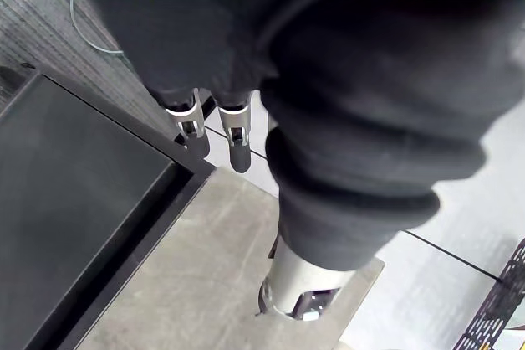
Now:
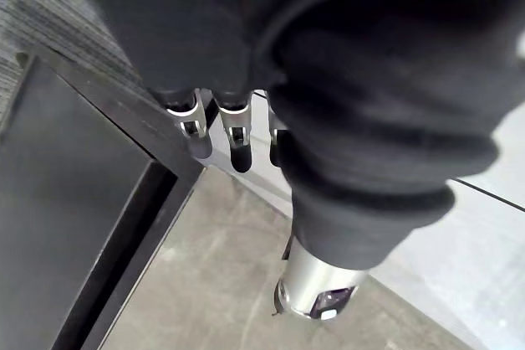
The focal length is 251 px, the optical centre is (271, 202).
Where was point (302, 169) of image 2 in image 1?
on the gripper
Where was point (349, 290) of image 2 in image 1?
on the gripper
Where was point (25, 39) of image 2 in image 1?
[11, 56]
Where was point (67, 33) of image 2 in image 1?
[53, 58]
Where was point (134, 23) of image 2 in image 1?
on the gripper
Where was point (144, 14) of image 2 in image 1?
on the gripper
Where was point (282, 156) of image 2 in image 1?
on the gripper
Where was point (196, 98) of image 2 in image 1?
on the gripper
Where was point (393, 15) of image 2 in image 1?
on the gripper
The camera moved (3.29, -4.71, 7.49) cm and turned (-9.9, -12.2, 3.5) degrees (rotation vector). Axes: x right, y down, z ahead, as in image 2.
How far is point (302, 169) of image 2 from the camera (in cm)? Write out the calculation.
Match in image 1: it moves with the camera, so can't triangulate
Estimated depth ≈ 6.4 cm
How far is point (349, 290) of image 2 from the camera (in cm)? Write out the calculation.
Match in image 1: it moves with the camera, so can't triangulate
Estimated depth ≈ 7.9 cm
